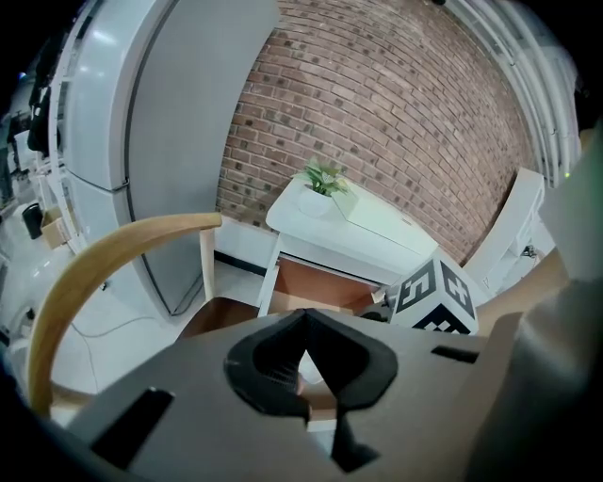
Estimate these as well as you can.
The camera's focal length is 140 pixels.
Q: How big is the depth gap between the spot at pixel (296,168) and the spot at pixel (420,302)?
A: 59.5 cm.
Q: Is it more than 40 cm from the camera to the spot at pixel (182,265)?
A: Yes.
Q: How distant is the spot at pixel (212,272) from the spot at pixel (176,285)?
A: 46.8 cm.
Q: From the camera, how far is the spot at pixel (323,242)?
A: 19.7 cm.
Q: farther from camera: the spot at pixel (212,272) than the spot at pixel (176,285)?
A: No.
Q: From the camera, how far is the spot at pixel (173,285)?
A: 51.2 cm.
